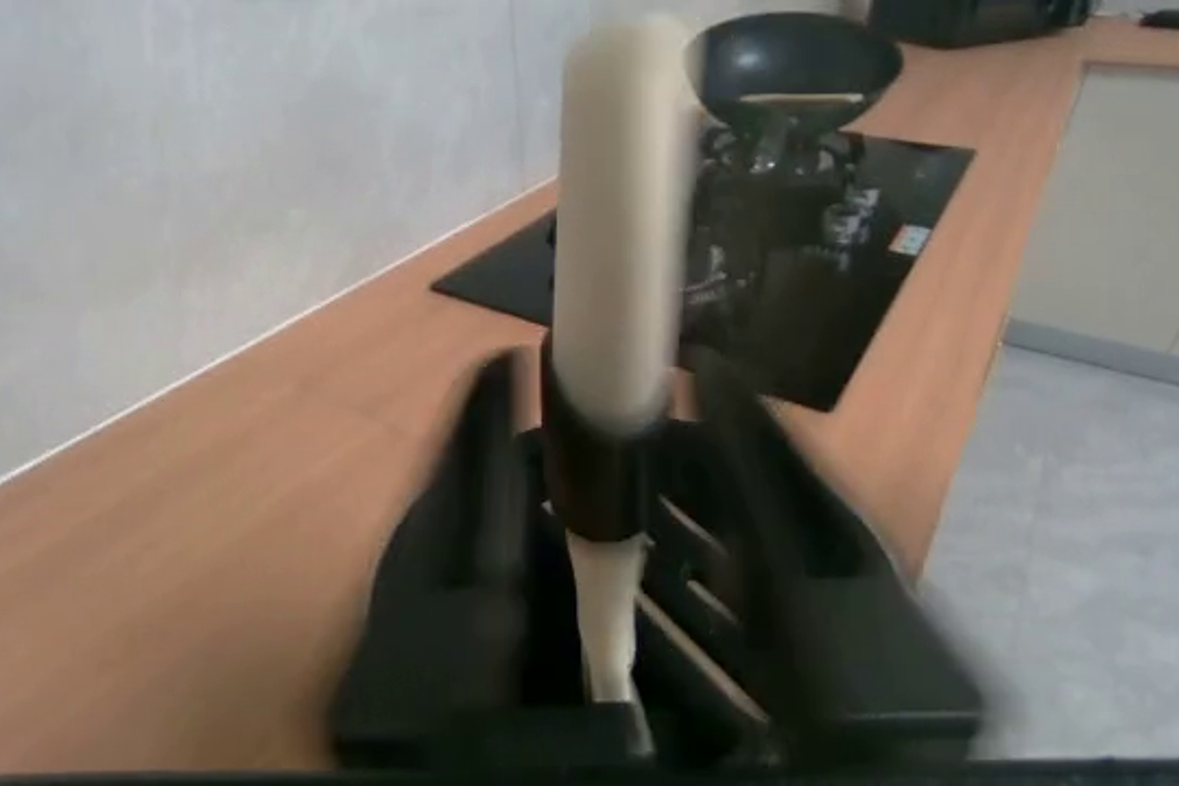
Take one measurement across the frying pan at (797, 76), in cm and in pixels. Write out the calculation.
True size ≈ 24.4 cm
Opposite edges: (704, 76), (898, 76)
Size in the image = 898 − 704 = 194 px
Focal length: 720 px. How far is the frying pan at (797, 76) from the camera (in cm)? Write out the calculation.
Distance from the camera = focal length × true size / size in the image = 720 × 24.4 / 194 = 90.6 cm
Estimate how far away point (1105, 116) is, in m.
1.484
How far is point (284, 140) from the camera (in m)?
0.650
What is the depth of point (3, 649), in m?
0.401
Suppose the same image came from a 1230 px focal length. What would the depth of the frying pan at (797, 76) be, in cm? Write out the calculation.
Distance from the camera = focal length × true size / size in the image = 1230 × 24.4 / 194 = 154.7 cm
